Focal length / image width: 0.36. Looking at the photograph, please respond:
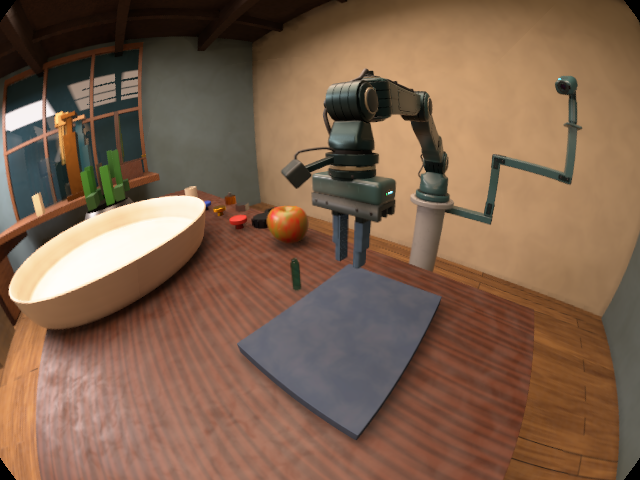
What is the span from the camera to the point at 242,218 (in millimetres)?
932

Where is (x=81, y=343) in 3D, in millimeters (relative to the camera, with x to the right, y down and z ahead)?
(-593, 257, 318)

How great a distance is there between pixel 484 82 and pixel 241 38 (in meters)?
3.64

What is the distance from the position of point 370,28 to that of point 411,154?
1.50 m

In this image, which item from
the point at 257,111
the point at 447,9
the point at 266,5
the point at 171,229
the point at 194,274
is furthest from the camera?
the point at 257,111

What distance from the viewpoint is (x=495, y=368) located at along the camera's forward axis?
0.30 meters

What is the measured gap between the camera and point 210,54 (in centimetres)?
255.0

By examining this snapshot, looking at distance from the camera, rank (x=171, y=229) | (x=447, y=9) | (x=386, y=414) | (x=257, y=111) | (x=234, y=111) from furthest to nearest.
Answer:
(x=257, y=111), (x=234, y=111), (x=447, y=9), (x=171, y=229), (x=386, y=414)

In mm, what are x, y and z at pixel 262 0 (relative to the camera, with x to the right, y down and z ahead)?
(-694, -2889, 1684)

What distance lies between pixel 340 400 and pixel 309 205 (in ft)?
10.37

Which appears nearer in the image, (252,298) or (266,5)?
(252,298)

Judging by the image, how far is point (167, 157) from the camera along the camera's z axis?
8.958 ft

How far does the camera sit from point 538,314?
1248 millimetres

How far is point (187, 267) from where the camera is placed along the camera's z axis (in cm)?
66.7

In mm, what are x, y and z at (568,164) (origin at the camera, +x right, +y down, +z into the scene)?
(763, -232, 393)

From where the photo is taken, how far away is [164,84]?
2276 millimetres

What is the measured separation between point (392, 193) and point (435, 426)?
344 mm

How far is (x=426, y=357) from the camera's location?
1.178 ft

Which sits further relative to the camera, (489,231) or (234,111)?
(234,111)

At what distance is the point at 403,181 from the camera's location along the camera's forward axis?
2.23m

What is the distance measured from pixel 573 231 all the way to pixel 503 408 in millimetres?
2070

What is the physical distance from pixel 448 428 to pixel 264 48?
4425 millimetres

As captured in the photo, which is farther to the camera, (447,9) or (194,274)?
(447,9)
